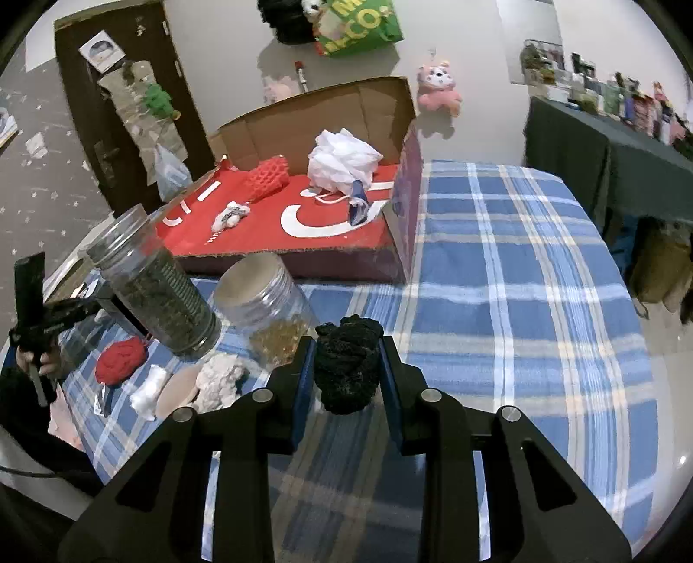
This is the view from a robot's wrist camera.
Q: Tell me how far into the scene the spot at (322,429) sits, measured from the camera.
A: ~13.4 cm
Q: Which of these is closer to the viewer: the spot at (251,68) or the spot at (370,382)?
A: the spot at (370,382)
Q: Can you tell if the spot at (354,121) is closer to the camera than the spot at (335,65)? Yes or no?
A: yes
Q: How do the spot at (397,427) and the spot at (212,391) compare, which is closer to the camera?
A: the spot at (397,427)
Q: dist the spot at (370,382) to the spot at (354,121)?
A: ~37.2 cm
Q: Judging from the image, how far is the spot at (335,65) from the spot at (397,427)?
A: ~136.8 cm
